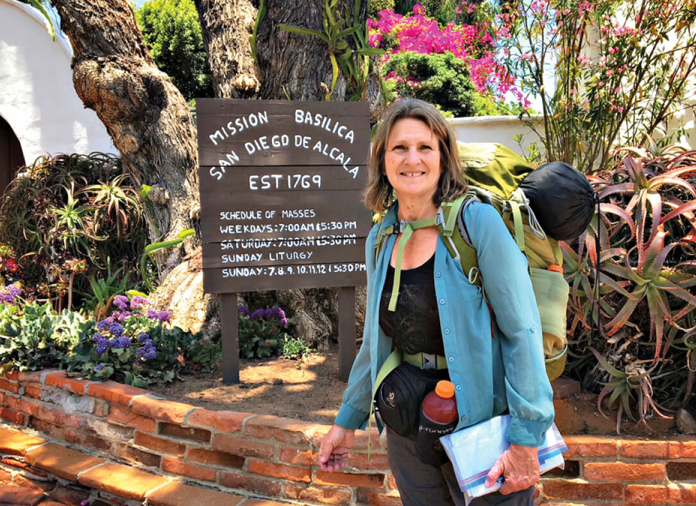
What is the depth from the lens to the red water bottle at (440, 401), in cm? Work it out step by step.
Opposite edges: (441, 379), (441, 424)
Physical size across the line of sight ≈ 11.7 cm
Size in the image = 424 - 379 = 45 px
Focal length ≈ 580 px
Distance from the camera = focal length · physical size / size in the image = 580 · 11.7 / 45 = 150.8 cm
